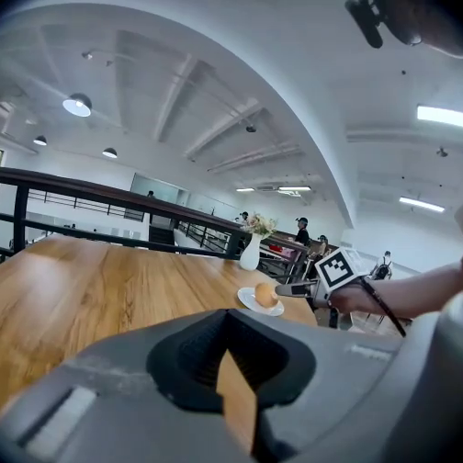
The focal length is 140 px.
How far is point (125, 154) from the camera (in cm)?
401.3
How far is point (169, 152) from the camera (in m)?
4.800
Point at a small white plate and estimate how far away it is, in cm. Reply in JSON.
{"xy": [246, 294], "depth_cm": 42.7}
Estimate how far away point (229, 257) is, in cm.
95.4
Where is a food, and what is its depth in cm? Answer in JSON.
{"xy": [266, 298], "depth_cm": 36.6}
